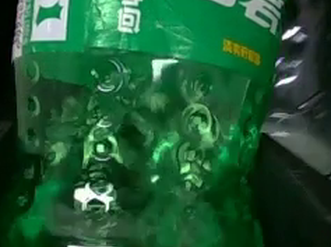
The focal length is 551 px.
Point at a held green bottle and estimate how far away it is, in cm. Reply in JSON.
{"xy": [143, 88], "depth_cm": 11.9}
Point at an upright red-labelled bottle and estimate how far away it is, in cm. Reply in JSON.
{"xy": [305, 59], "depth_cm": 18.4}
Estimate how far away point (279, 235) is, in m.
0.106
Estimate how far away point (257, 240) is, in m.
0.131
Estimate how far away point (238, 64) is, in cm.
12.8
